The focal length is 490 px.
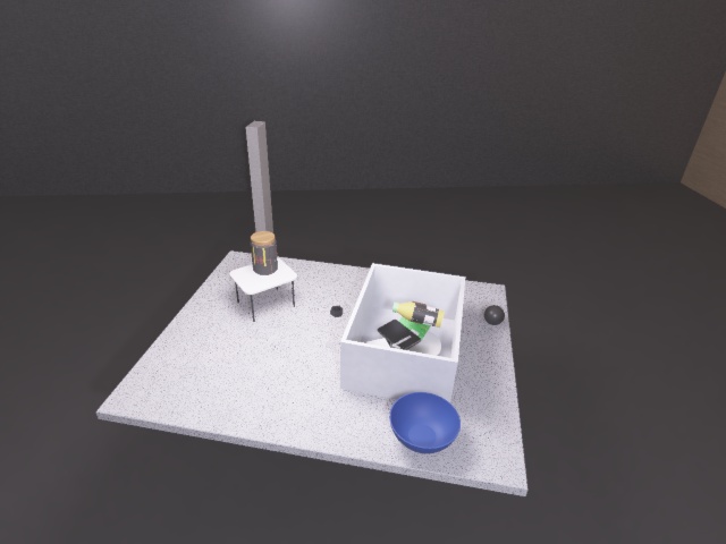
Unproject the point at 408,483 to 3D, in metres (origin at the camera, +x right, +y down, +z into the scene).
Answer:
(0.177, 0.815, 1.874)

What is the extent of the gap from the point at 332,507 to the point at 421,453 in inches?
30.76

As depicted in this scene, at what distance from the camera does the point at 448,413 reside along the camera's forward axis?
48.40 inches

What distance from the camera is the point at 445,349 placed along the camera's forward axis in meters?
1.493

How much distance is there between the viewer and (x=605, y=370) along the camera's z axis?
2.442 m

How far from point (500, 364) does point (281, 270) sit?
756 millimetres

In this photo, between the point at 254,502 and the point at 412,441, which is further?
the point at 254,502

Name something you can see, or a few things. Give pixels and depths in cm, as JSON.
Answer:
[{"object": "jar", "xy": [263, 253], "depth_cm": 153.6}, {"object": "phone", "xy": [398, 333], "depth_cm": 146.7}, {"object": "bottle", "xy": [420, 313], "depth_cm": 140.7}, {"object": "bowl", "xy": [424, 422], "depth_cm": 125.0}]

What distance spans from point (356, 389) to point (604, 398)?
1.512 m

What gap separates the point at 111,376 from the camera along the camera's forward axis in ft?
7.524

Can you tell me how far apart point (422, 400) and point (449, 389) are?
76mm

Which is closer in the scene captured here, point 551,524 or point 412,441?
point 412,441

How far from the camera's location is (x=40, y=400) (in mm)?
2158

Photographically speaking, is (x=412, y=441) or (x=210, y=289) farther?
(x=210, y=289)

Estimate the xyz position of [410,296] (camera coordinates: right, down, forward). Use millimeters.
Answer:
(156, 81, 1607)

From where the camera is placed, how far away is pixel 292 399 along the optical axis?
4.290 feet

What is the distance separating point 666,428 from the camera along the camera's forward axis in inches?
84.22

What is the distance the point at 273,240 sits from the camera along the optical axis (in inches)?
60.89
